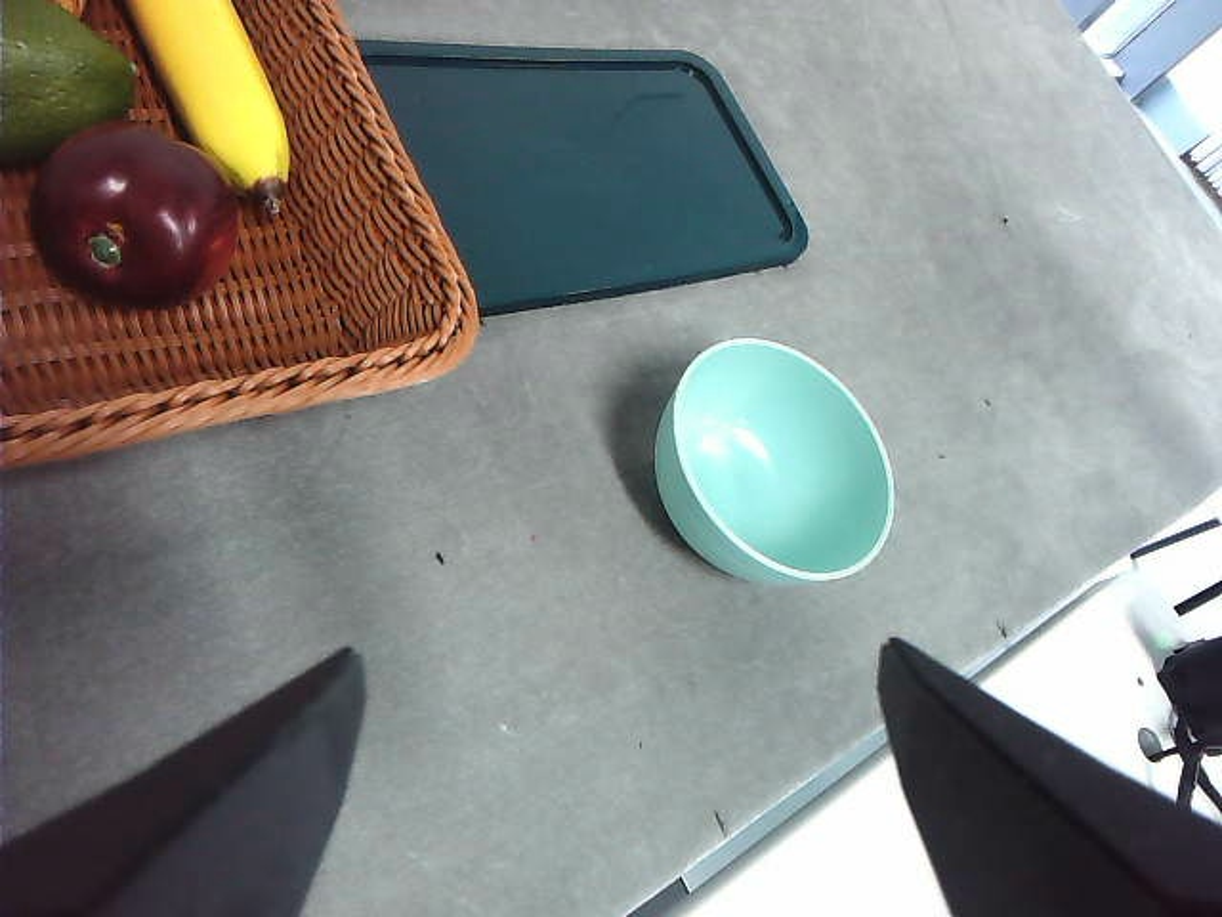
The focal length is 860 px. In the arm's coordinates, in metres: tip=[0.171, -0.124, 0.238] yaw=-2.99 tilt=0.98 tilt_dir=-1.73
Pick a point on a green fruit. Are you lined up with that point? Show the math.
Green fruit: at (58, 73)
Spot straight below the gripper: (363, 867)
Error right in the picture ≈ -0.155 m
Error up in the picture ≈ 0.239 m
Picture right, in the arm's axes = (cos(yaw), sin(yaw)) = (cos(-2.99), sin(-2.99)) = (-0.989, -0.151)
Picture up, in the arm's axes = (-sin(yaw), cos(yaw)) = (0.151, -0.989)
Move = error right * picture right + error up * picture up = -0.155 * (-0.989, -0.151) + 0.239 * (0.151, -0.989) = (0.189, -0.213) m
New position = tip + move = (0.171, -0.124) + (0.189, -0.213) = (0.360, -0.337) m
Length of the move = sqrt(0.189^2 + (-0.213)^2) = 0.285 m
Lined up (within 0.02 m)? 0.285 >= 0.02, so no
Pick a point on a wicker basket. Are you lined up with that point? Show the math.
Wicker basket: at (365, 287)
Spot straight below the gripper: (363, 867)
Error right in the picture ≈ -0.037 m
Error up in the picture ≈ 0.212 m
Picture right, in the arm's axes = (cos(yaw), sin(yaw)) = (cos(-2.99), sin(-2.99)) = (-0.989, -0.151)
Picture up, in the arm's axes = (-sin(yaw), cos(yaw)) = (0.151, -0.989)
Move = error right * picture right + error up * picture up = -0.037 * (-0.989, -0.151) + 0.212 * (0.151, -0.989) = (0.069, -0.204) m
New position = tip + move = (0.171, -0.124) + (0.069, -0.204) = (0.240, -0.328) m
Length of the move = sqrt(0.069^2 + (-0.204)^2) = 0.215 m
Lined up (within 0.02 m)? 0.215 >= 0.02, so no
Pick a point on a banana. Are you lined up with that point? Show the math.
Banana: at (216, 86)
Spot straight below the gripper: (363, 867)
Error right in the picture ≈ -0.108 m
Error up in the picture ≈ 0.266 m
Picture right, in the arm's axes = (cos(yaw), sin(yaw)) = (cos(-2.99), sin(-2.99)) = (-0.989, -0.151)
Picture up, in the arm's axes = (-sin(yaw), cos(yaw)) = (0.151, -0.989)
Move = error right * picture right + error up * picture up = -0.108 * (-0.989, -0.151) + 0.266 * (0.151, -0.989) = (0.147, -0.247) m
New position = tip + move = (0.171, -0.124) + (0.147, -0.247) = (0.318, -0.371) m
Length of the move = sqrt(0.147^2 + (-0.247)^2) = 0.287 m
Lined up (within 0.02 m)? 0.287 >= 0.02, so no
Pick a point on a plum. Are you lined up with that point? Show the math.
Plum: at (134, 213)
Spot straight below the gripper: (363, 867)
Error right in the picture ≈ -0.115 m
Error up in the picture ≈ 0.183 m
Picture right, in the arm's axes = (cos(yaw), sin(yaw)) = (cos(-2.99), sin(-2.99)) = (-0.989, -0.151)
Picture up, in the arm's axes = (-sin(yaw), cos(yaw)) = (0.151, -0.989)
Move = error right * picture right + error up * picture up = -0.115 * (-0.989, -0.151) + 0.183 * (0.151, -0.989) = (0.141, -0.164) m
New position = tip + move = (0.171, -0.124) + (0.141, -0.164) = (0.312, -0.288) m
Length of the move = sqrt(0.141^2 + (-0.164)^2) = 0.216 m
Lined up (within 0.02 m)? 0.216 >= 0.02, so no
